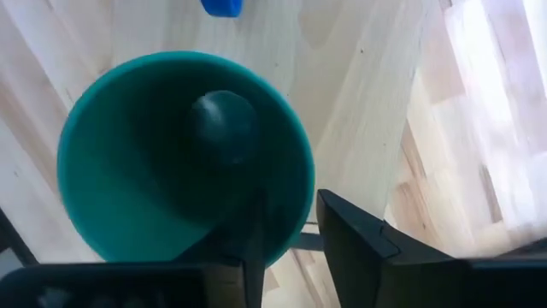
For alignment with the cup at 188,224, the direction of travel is left.
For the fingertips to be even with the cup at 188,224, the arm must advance 0.8 cm.
